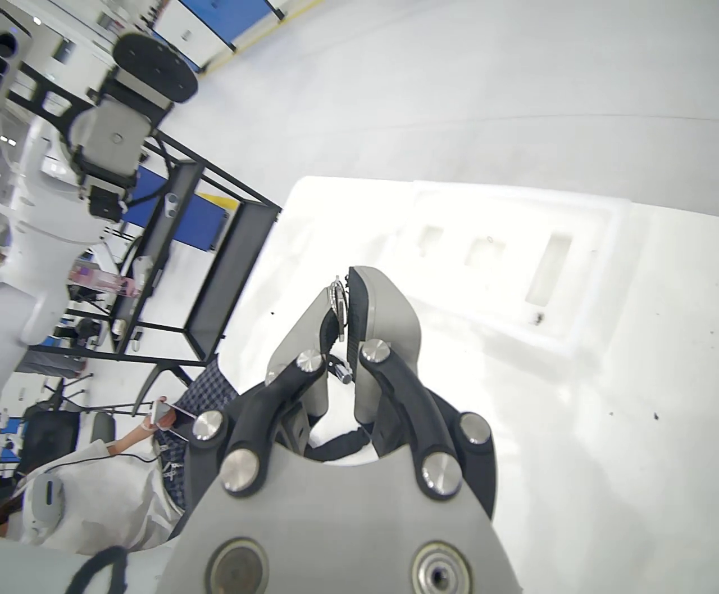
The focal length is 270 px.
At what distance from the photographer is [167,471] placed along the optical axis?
0.727 m

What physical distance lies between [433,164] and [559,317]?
3.572 ft

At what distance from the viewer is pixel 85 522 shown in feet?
1.868

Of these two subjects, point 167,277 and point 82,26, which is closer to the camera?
point 167,277

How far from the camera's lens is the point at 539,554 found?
27.2 centimetres

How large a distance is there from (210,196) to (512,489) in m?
2.774

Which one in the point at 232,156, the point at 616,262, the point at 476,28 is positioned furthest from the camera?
the point at 232,156

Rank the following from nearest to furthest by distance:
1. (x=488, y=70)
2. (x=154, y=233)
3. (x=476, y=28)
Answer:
(x=154, y=233), (x=488, y=70), (x=476, y=28)

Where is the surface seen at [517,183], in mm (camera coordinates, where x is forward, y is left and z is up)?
(980, -622, 380)

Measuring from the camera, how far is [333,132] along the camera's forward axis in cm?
171.7

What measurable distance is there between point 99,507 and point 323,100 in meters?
2.352

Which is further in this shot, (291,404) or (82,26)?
(82,26)

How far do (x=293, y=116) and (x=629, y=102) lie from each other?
80.77 inches

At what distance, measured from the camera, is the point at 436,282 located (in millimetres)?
414

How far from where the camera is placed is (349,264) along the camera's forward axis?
1.844 feet

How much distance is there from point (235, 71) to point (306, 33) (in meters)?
1.406

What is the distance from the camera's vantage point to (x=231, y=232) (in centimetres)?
138.8

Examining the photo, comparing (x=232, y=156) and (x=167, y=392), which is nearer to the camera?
(x=167, y=392)

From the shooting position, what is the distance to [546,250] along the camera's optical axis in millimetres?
339

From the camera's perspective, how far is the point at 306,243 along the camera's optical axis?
2.182ft

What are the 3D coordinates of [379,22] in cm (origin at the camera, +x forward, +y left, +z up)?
(180.7, -19.5, 186.9)

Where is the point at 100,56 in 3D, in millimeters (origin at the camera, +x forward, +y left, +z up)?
(3690, 3898, 3528)

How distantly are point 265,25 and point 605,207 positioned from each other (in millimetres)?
4382
